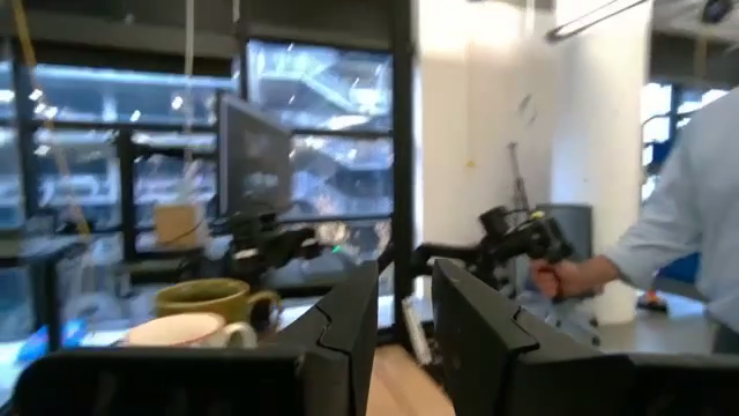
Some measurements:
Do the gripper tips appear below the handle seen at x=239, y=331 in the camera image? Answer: no
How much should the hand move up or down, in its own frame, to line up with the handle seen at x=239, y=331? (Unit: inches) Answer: 7.3 in down
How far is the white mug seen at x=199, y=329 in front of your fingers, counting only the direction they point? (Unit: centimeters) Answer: around 19.9 cm
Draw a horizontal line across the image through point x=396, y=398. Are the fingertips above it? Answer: yes
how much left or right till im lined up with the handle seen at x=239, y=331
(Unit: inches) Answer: 5.7 in left
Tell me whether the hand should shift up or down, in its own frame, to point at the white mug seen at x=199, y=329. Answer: down
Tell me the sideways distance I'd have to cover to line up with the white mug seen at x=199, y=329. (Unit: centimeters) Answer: 17.7 cm left
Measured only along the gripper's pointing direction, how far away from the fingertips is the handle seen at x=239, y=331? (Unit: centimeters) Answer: around 21.6 cm
